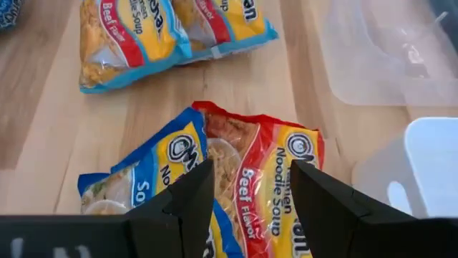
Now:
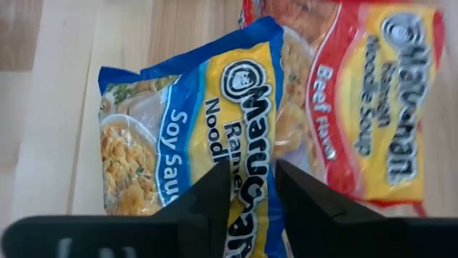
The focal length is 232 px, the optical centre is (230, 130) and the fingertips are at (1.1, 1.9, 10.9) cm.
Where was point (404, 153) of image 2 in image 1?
[302, 233]
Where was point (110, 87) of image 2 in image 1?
[88, 187]
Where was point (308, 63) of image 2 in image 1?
[236, 165]
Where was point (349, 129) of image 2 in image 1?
[265, 216]
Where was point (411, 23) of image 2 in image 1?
[304, 140]
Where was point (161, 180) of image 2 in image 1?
out of view
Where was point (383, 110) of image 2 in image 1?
[287, 201]
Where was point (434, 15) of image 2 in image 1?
[317, 135]
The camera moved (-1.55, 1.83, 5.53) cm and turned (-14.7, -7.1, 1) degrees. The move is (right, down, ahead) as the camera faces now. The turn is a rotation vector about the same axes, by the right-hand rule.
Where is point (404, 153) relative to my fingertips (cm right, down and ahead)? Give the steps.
In image 1: (302, 233)
Lens distortion: small
Corrected for the turn = (302, 233) rotated by (14.7, 7.1, -1) degrees = (329, 169)
Disparity in x = 329 - 404 = -75 px
Pixels from centre = 329 - 230 = 99 px
Depth = (focal length * move right - pixels from centre * move ahead) / disparity = (232 * (-1.55) - 99 * 5.53) / (-75) = (-359.6 - 547.47) / (-75) = -907.07 / (-75) = 12.1 cm
Right of the camera = (x - centre x) * depth / focal length = (404 - 230) * 12.1 / 232 = 9.1 cm
Down from the camera = (y - centre y) * depth / focal length = (153 - 130) * 12.1 / 232 = 1.2 cm
From the fingertips = (right, down, depth) - fingertips = (9.1, 1.2, 12.1) - (1.1, 1.9, 10.9) = (8.0, -0.7, 1.2) cm
Between the fingers? no
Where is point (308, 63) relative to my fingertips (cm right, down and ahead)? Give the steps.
In image 1: (236, 165)
Lens distortion: small
Corrected for the turn = (236, 165) rotated by (14.7, 7.1, -1) degrees = (265, 105)
Disparity in x = 265 - 308 = -43 px
Pixels from centre = 265 - 230 = 35 px
Depth = (focal length * move right - pixels from centre * move ahead) / disparity = (232 * (-1.55) - 35 * 5.53) / (-43) = (-359.6 - 193.55) / (-43) = -553.15 / (-43) = 12.9 cm
Right of the camera = (x - centre x) * depth / focal length = (308 - 230) * 12.9 / 232 = 4.3 cm
Down from the camera = (y - centre y) * depth / focal length = (63 - 130) * 12.9 / 232 = -3.7 cm
From the fingertips = (right, down, depth) - fingertips = (4.3, -3.7, 12.9) - (1.1, 1.9, 10.9) = (3.2, -5.6, 2.0) cm
Between the fingers? no
